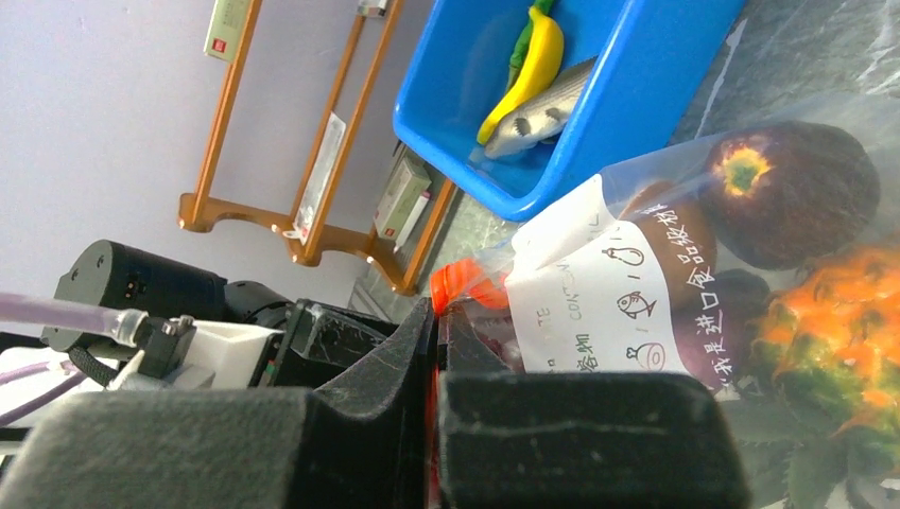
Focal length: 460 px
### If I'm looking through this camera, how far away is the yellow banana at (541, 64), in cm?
About 48.6 centimeters

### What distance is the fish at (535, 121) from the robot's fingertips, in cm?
About 35.1 centimeters

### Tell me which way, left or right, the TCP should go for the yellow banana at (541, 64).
Right

